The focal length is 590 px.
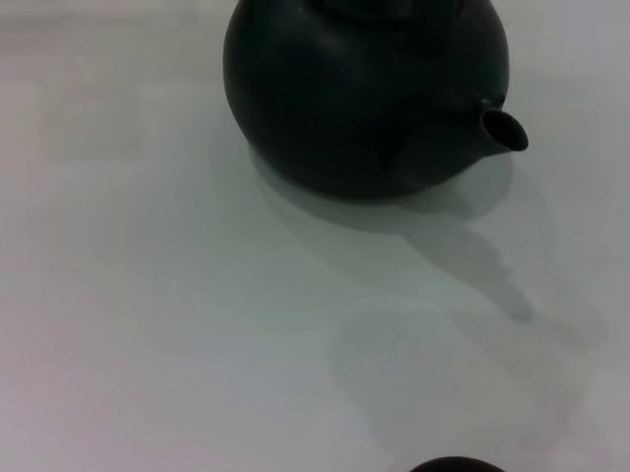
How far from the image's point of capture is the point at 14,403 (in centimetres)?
19.8

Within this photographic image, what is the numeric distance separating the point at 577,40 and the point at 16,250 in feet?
1.117

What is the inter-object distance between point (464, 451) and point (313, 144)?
12.4cm

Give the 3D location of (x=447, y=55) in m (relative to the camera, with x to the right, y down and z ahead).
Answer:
(0.045, -0.066, 0.217)

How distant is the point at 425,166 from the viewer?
224 millimetres

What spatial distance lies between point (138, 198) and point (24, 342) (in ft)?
0.254

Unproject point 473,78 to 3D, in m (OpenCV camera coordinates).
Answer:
(0.056, -0.059, 0.222)

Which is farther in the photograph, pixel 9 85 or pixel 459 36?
pixel 9 85

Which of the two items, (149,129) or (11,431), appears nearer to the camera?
(11,431)

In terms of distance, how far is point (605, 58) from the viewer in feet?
1.209

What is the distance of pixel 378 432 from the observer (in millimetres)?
204

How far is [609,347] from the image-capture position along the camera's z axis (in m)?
0.234

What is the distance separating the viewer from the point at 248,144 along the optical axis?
0.291 metres

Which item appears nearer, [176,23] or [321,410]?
[321,410]

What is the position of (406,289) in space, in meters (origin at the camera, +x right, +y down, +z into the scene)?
(0.035, 0.021, 0.244)

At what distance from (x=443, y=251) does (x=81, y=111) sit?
0.612 feet

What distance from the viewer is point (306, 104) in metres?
0.226

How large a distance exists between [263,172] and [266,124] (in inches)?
1.69

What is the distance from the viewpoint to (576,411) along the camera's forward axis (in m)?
0.215

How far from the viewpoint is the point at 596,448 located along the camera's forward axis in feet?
0.679

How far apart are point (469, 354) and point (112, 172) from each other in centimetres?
17.2
